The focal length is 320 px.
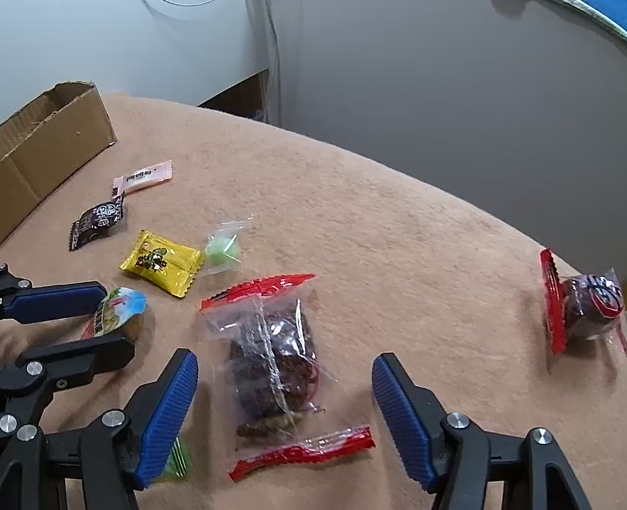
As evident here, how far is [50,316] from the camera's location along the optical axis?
12.0 cm

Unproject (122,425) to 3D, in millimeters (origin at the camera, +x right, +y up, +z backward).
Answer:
(-49, -44, -62)

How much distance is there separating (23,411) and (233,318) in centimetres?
9.3

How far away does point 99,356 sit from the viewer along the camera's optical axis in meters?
0.11

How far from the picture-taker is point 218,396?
0.394 feet

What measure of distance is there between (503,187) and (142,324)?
25.54 inches

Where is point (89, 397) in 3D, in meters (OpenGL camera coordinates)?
(-0.107, -0.068, -0.114)

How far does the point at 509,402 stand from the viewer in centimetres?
11.4

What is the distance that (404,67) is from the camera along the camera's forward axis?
507 mm

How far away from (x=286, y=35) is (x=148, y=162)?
21.73 inches

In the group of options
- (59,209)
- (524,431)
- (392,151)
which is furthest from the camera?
(392,151)

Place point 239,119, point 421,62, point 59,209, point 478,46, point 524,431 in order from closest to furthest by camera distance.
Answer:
point 524,431 → point 59,209 → point 239,119 → point 478,46 → point 421,62

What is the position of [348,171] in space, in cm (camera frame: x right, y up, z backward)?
(2.3, 5.5, -20.4)

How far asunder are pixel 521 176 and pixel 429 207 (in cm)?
48.1

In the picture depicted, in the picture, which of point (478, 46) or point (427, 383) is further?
point (478, 46)

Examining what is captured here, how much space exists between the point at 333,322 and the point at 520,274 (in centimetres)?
11.4

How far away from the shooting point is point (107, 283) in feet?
0.51

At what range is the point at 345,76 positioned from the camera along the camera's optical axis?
592 mm

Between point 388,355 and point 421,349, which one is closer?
point 388,355

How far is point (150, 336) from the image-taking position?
0.445ft

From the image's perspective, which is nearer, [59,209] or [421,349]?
[421,349]

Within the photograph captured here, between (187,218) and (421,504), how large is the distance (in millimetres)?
193

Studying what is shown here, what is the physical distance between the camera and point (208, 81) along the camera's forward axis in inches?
21.81
